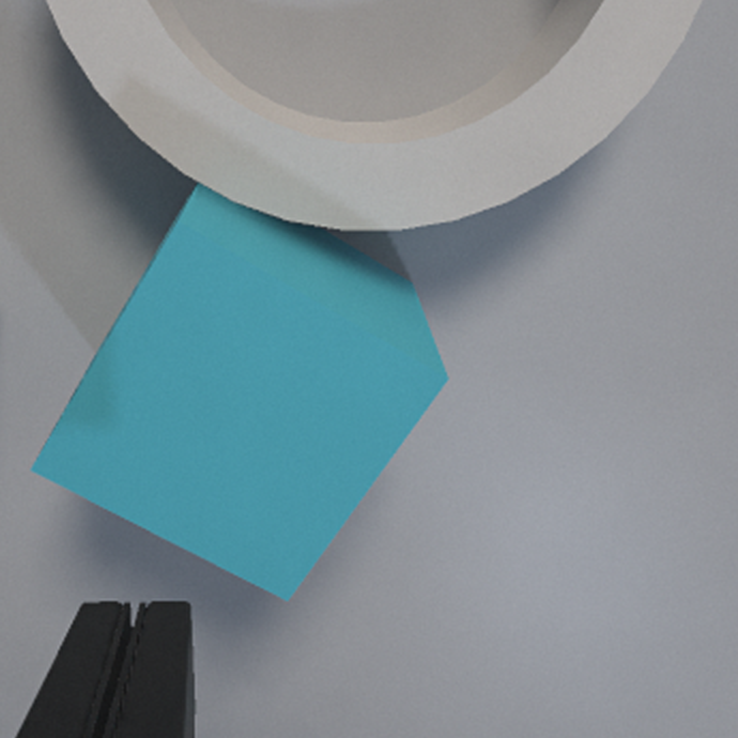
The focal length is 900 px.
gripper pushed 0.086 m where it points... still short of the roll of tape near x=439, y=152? No.
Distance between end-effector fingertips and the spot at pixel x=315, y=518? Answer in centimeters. ~3.7 cm.
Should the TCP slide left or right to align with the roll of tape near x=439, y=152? Right.
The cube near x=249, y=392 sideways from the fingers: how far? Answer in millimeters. Right by 12 mm.
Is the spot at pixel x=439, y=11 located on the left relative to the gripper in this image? No.
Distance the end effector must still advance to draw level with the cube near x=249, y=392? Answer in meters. ~0.029 m.
